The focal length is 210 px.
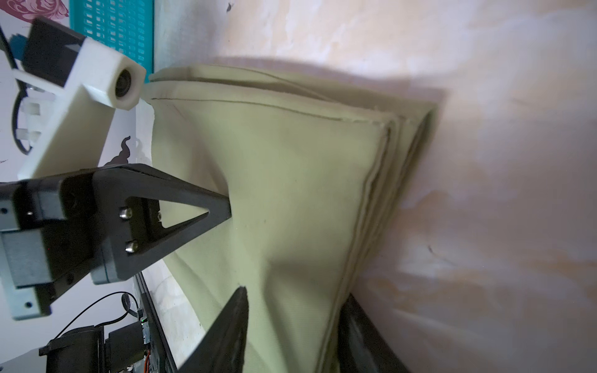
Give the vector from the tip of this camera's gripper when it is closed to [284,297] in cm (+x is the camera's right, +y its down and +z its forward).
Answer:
(-0.5, 0.7, 1.6)

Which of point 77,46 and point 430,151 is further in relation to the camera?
point 77,46

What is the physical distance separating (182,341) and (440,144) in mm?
371

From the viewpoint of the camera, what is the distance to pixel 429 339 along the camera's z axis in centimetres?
7.4

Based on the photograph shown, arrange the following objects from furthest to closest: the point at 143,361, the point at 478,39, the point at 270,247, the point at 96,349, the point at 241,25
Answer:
the point at 143,361 > the point at 96,349 > the point at 241,25 > the point at 270,247 > the point at 478,39

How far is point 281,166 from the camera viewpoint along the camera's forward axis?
0.345ft

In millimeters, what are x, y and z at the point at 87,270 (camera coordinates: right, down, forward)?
(-129, 52, 131)

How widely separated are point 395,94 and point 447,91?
0.64 inches

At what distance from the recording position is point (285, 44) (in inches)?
4.85

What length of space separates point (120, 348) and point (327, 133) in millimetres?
518

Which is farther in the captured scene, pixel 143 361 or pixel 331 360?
pixel 143 361

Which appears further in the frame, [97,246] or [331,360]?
[97,246]

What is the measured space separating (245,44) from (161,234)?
0.479ft

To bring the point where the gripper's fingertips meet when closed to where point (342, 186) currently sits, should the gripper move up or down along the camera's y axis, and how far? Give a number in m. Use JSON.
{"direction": "up", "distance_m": 0.049}

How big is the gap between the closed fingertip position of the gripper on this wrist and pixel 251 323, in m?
0.055

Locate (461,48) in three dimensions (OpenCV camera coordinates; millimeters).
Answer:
(53, -39, 65)

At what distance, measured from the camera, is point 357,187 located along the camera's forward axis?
83mm

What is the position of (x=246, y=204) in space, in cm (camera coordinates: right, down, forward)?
(-3.0, 1.4, 13.5)

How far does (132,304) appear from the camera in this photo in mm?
498

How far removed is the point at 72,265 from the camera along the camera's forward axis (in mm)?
118

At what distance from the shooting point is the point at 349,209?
86mm

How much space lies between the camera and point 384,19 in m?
0.082

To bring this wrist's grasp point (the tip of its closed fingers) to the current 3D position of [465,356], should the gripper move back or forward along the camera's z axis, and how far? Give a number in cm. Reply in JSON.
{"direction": "back", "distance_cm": 2.8}

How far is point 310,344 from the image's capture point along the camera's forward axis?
9.8 centimetres

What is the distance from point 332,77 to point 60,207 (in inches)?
5.84

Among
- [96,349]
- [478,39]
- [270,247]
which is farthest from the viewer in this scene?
[96,349]

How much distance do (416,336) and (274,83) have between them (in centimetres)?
12.8
